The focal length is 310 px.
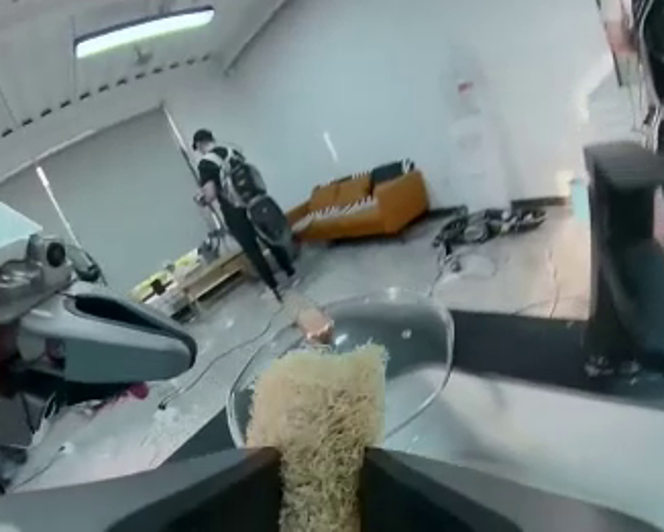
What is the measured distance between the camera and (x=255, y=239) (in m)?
2.705

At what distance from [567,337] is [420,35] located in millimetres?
2782

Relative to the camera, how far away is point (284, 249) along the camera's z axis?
283.5 centimetres

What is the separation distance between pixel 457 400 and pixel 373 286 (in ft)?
6.459

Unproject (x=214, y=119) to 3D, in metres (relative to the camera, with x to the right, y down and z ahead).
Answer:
(-1.572, -2.021, 3.876)

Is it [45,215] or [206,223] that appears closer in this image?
[45,215]

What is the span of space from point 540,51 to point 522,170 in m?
0.896

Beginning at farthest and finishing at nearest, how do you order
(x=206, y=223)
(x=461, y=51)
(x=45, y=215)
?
(x=206, y=223)
(x=45, y=215)
(x=461, y=51)

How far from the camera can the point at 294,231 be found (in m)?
3.704

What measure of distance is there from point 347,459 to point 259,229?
2.644 m

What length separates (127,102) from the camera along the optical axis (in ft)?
10.454

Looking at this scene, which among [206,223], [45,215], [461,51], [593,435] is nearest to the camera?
[593,435]

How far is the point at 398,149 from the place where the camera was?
2930 millimetres

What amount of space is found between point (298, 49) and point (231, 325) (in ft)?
9.735

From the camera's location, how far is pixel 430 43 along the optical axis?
2164 millimetres

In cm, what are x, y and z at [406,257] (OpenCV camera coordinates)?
(59.7, -7.0, 243.7)

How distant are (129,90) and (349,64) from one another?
105.87 inches

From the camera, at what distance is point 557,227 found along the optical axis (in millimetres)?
1867

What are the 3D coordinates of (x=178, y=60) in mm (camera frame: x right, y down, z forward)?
(-1876, -2602, 3258)

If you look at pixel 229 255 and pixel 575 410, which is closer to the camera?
pixel 575 410

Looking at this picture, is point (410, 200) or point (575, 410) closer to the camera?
point (575, 410)

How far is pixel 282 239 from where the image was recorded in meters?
2.699

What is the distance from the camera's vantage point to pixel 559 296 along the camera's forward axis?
4.324ft
